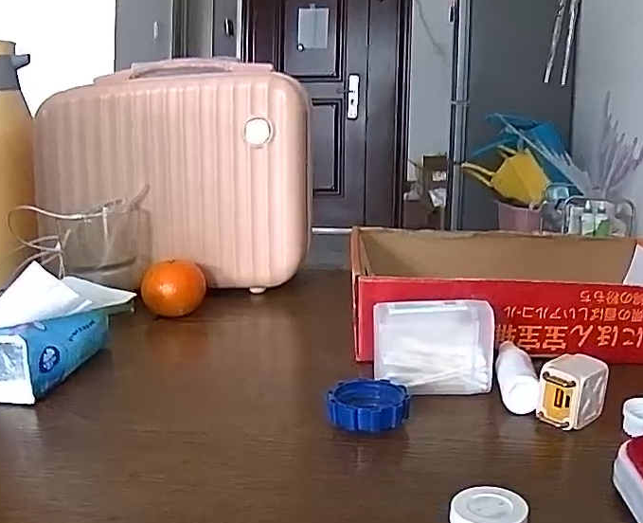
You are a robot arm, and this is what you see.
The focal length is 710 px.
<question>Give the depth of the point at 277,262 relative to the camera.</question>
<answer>748 millimeters</answer>
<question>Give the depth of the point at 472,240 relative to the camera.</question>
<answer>758 millimeters</answer>
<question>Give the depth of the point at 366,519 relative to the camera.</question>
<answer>345 millimeters</answer>
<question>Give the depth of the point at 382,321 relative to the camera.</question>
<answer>484 millimeters</answer>
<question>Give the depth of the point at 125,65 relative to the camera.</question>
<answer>2971 millimeters</answer>
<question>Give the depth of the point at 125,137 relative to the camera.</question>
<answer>720 millimeters</answer>
